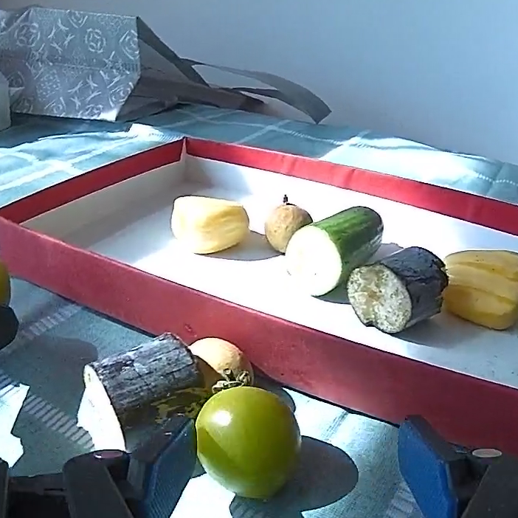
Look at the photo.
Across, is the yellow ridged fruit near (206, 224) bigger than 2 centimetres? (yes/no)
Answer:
yes
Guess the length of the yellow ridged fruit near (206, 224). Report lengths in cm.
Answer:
It measures roughly 4.4 centimetres.
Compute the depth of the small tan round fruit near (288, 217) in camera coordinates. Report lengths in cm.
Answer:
The small tan round fruit near (288, 217) sits about 30.2 centimetres away.
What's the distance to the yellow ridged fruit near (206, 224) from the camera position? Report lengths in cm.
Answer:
It's 29.5 centimetres away.
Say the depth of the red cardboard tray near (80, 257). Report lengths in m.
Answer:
Close to 0.235 metres.
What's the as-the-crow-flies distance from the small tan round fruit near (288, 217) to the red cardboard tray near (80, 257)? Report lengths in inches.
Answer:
Close to 4.6 inches.
